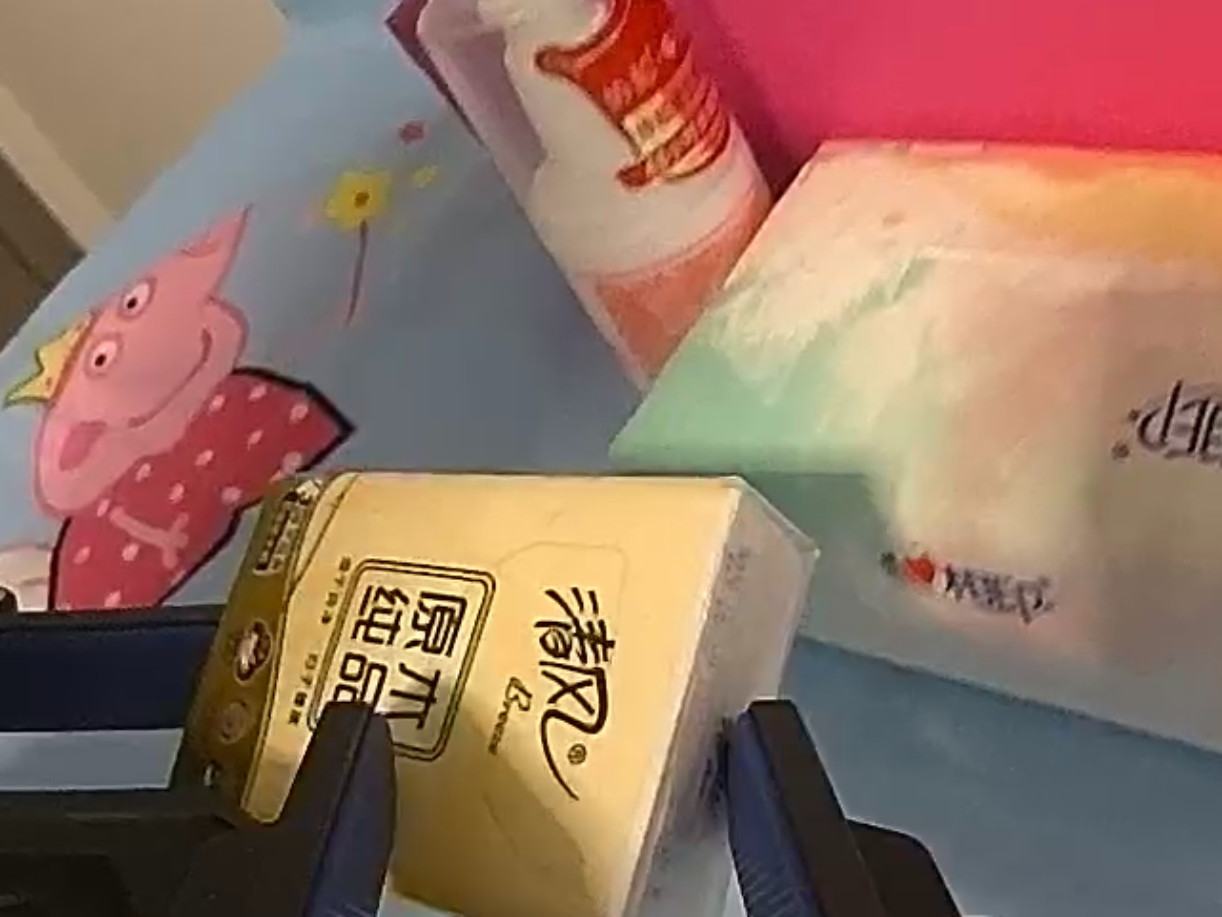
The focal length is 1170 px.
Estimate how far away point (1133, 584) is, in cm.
13.5
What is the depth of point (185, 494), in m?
0.350
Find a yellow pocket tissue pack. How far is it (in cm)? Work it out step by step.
Pixel: (549, 645)
Edge pixels: (433, 907), (543, 476)
Apparent size = √((543 - 433)² + (907 - 476)²) = 445 px
Actual size ≈ 5.0 cm
Distance = focal length · actual size / apparent size = 1170 · 5.0 / 445 = 13.1 cm
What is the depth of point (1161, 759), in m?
0.164
